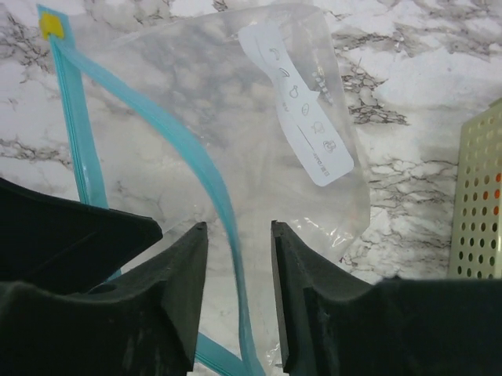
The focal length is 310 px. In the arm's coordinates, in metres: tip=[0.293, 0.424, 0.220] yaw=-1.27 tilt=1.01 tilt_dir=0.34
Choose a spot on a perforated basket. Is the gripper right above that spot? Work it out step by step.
Perforated basket: at (474, 256)
Where the gripper would land: (260, 232)
Offset right in the picture ≈ 0.206 m
Offset up in the picture ≈ -0.026 m
Picture right, in the arm's axes = (cos(yaw), sin(yaw)) = (cos(-1.27), sin(-1.27)) = (0.296, -0.955)
Picture up, in the arm's axes = (-sin(yaw), cos(yaw)) = (0.955, 0.296)
Move = offset right × picture right + offset up × picture up = 0.206 × (0.296, -0.955) + (-0.026) × (0.955, 0.296) = (0.036, -0.204) m
New position = tip + move = (0.293, 0.424) + (0.036, -0.204) = (0.329, 0.220) m
Length of the move = √(0.036² + (-0.204)²) = 0.207 m
Lined up (within 0.02 m)? 0.207 ≥ 0.02, so no
